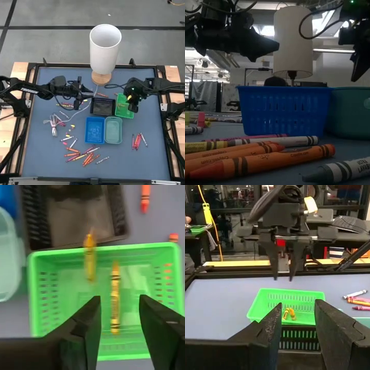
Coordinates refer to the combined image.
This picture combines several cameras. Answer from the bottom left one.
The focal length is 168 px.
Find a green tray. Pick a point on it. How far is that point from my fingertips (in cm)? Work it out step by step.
Where the fingertips would meet: pixel (119, 305), depth: about 10.9 cm
Green tray: pixel (37, 292), depth: about 17.0 cm
Forward = object depth - fingertip depth = 17.0 - 10.9 = 6.1 cm
Right of the fingertips: about -7.8 cm
Down from the fingertips: about -0.3 cm
Distance = sqrt(forward^2 + right^2 + down^2) = sqrt(6.1^2 + (-7.8)^2 + (-0.3)^2) = 9.9 cm
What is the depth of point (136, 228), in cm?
22.8
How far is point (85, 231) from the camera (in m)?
0.228
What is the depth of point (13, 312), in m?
0.226
